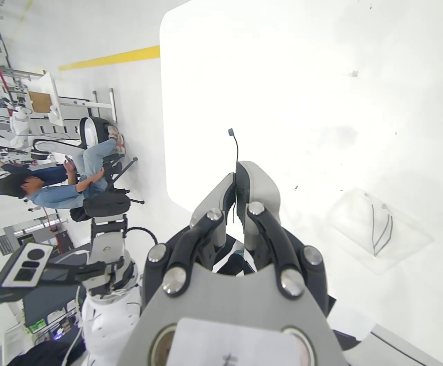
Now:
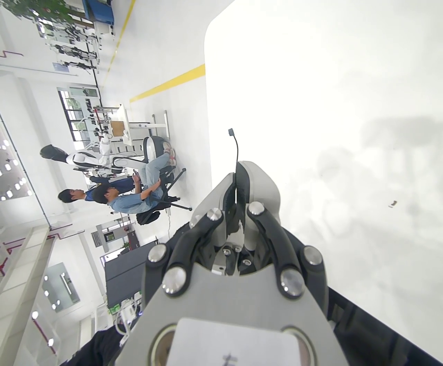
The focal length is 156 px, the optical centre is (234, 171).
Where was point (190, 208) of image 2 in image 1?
[142, 201]
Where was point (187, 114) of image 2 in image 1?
[140, 97]
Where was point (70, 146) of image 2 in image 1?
out of view
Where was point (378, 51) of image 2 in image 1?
[290, 81]
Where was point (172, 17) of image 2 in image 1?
out of view
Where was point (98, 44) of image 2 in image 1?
out of view
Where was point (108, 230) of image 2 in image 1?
[25, 232]
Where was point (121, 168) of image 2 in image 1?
[46, 153]
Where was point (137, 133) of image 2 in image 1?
[71, 111]
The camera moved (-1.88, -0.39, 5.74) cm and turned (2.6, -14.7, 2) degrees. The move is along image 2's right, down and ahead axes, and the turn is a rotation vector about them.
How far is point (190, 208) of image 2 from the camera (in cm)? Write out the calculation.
In image 1: (142, 201)
Lens distortion: small
Corrected for the turn = (142, 201) rotated by (-2.6, 14.7, -2) degrees = (190, 207)
Parallax in y = 207 − 208 = -1 px, too small to triangulate
Depth ≈ 251.2 cm
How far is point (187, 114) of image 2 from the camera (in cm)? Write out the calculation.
In image 1: (140, 97)
Lens distortion: small
Corrected for the turn = (140, 97) rotated by (-2.6, 14.7, -2) degrees = (187, 115)
Parallax in y = 115 − 114 = 1 px, too small to triangulate
Depth ≈ 204.0 cm
